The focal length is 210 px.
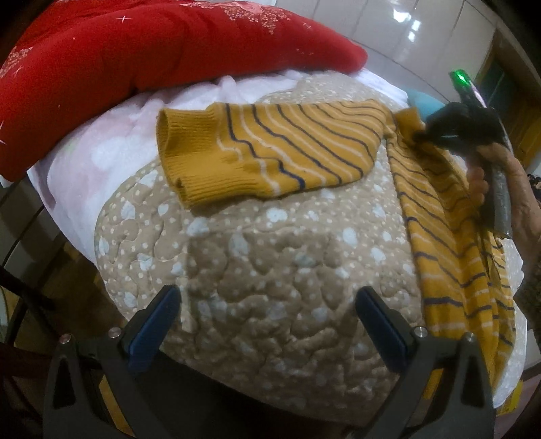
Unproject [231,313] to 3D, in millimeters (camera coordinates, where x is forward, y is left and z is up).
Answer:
(106, 20, -49)

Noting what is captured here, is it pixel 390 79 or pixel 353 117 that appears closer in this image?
pixel 353 117

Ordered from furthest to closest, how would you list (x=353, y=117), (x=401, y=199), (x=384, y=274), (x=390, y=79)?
(x=390, y=79) → (x=353, y=117) → (x=401, y=199) → (x=384, y=274)

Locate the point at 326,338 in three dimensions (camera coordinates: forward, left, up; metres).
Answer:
(0.104, -0.034, -0.066)

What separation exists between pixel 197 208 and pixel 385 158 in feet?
0.83

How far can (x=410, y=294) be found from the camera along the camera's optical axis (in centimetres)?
12.1

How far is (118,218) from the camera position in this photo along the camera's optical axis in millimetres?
108

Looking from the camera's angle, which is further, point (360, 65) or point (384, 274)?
point (360, 65)

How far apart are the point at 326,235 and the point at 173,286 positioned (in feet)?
0.32

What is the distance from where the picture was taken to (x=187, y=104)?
219mm

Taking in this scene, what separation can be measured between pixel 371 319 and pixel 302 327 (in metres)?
0.04

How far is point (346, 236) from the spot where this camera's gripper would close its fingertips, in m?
0.06

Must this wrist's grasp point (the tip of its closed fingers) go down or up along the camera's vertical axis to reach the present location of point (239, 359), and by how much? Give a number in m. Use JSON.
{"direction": "down", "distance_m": 0.046}

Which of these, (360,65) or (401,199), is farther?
(360,65)

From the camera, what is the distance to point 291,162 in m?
0.16

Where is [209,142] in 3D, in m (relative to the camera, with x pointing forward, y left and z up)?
(0.133, 0.041, 0.058)

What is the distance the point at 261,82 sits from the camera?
289 millimetres

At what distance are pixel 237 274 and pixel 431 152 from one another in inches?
14.20

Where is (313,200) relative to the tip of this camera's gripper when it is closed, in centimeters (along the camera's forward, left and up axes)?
(1.4, -3.2, 5.2)

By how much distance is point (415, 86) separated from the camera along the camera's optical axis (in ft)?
4.19

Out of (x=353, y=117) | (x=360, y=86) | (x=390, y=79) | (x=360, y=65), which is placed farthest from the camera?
(x=390, y=79)

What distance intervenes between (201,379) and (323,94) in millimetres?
421

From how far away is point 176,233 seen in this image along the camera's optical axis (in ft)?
0.37

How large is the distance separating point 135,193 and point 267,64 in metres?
0.34

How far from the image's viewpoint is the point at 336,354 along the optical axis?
0.335ft

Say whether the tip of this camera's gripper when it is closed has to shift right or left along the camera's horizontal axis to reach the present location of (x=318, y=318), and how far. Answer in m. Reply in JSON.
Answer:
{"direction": "right", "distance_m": 0.029}

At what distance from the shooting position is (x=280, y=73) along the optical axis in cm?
34.4
